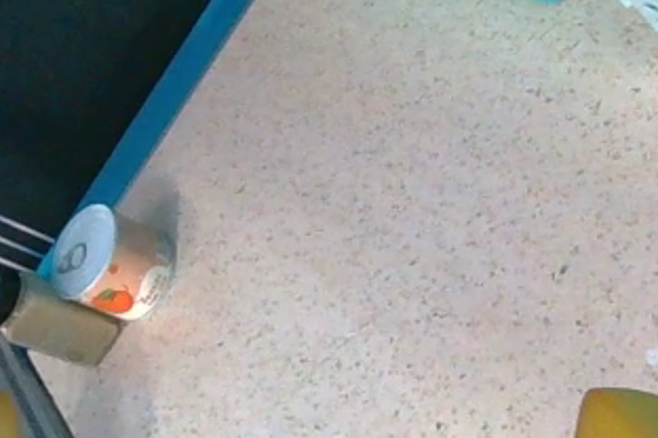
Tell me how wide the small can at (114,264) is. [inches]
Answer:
2.6 inches
